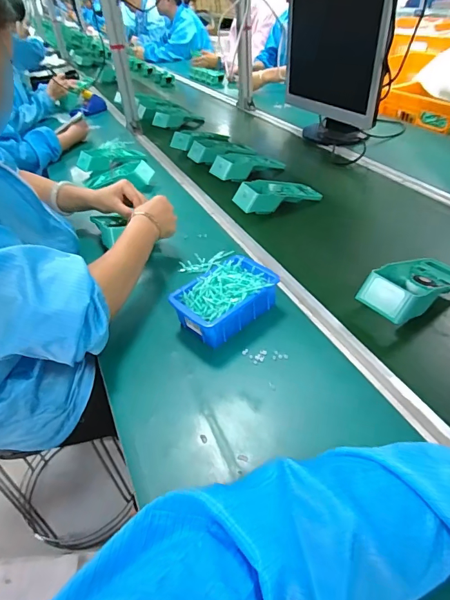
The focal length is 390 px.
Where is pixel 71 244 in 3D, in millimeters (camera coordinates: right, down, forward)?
(-275, -100, 707)

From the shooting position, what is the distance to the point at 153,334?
0.592 meters

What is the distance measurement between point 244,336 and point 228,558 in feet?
1.169

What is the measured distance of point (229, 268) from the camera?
0.616m

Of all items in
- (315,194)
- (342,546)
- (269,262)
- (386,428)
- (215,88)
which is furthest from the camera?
(215,88)

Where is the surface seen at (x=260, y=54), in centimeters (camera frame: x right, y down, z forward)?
(18.8, -129.2, 207.5)

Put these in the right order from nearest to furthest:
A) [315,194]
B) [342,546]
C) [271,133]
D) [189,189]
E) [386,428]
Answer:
[342,546]
[386,428]
[315,194]
[189,189]
[271,133]

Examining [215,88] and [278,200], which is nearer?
[278,200]

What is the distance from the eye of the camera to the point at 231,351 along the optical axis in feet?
1.812

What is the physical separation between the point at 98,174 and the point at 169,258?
48.5cm

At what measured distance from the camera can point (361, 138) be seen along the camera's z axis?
115.6 cm

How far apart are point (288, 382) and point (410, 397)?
14.4cm

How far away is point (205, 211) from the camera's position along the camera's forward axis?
87.8 cm

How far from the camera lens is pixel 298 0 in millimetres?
1093

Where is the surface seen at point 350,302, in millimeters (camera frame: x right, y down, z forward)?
(193, 4, 605)

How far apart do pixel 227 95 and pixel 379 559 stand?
80.06 inches

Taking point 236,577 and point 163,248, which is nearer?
point 236,577

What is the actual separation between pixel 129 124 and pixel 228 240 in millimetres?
874

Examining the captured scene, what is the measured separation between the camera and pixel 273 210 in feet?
2.821

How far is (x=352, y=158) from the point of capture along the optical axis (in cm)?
104.6

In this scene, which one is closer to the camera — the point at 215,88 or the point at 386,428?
the point at 386,428

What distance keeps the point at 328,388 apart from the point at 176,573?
0.316 m

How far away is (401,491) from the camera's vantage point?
0.289 metres
